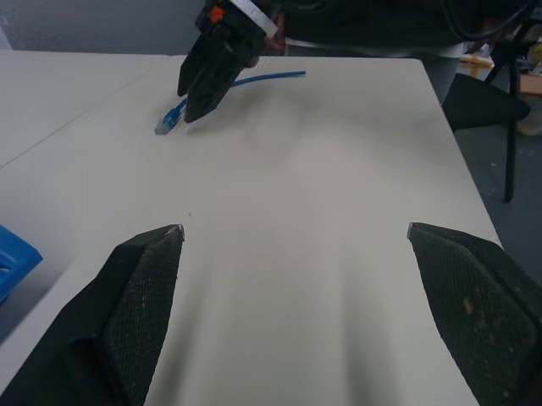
Seen from the camera, point (223, 355) lies at a depth of 15.9 cm.
Between point (214, 329) and point (433, 245), the nearer to the camera turns out to be point (433, 245).
From the viewpoint of this photo, point (150, 102) is 39.2 cm away.
